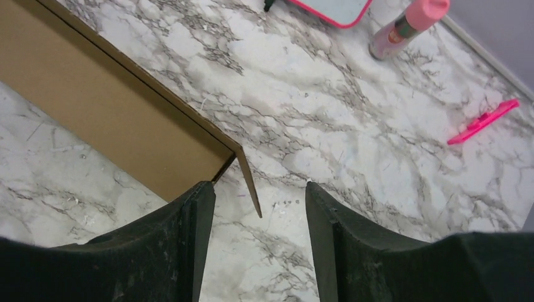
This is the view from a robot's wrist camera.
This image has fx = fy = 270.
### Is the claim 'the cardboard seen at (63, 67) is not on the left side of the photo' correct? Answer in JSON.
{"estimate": "no"}

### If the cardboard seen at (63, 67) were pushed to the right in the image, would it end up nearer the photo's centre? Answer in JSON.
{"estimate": "yes"}

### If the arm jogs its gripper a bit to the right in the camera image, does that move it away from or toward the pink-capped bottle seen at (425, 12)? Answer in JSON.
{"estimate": "toward"}

